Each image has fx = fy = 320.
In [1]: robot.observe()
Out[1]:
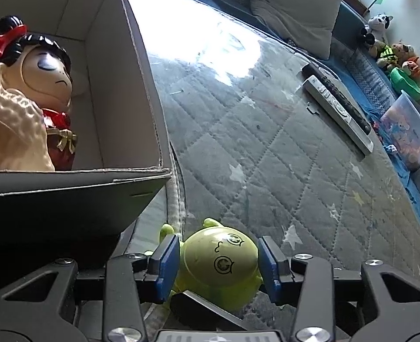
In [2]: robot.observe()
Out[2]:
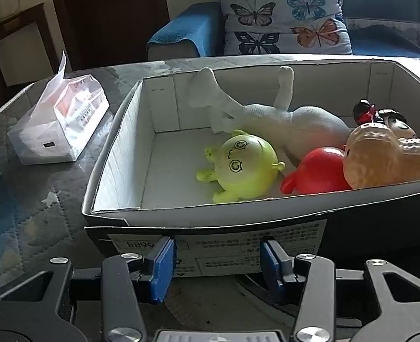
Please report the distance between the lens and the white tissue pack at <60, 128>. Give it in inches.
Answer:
It's roughly 13 inches from the lens.
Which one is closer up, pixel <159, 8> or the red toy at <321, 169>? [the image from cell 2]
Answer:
The red toy at <321, 169> is closest.
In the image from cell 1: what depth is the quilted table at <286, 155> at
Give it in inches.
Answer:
The quilted table at <286, 155> sits about 14 inches away.
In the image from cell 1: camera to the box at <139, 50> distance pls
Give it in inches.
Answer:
Around 7 inches.
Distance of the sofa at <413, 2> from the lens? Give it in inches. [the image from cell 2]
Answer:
Around 54 inches.
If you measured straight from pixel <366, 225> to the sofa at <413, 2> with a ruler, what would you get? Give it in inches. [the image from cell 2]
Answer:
Estimated: 73 inches.
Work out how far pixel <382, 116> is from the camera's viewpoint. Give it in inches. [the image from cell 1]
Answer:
That's 68 inches.
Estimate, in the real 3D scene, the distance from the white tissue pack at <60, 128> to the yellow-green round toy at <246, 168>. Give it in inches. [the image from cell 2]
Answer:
Around 8 inches.
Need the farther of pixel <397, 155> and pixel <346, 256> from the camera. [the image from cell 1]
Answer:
Pixel <397, 155>.
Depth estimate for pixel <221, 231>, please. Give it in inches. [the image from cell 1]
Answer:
Looks like 6 inches.
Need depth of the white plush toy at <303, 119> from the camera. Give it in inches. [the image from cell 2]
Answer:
Around 10 inches.
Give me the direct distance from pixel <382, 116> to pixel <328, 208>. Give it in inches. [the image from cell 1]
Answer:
Straight line: 67 inches.
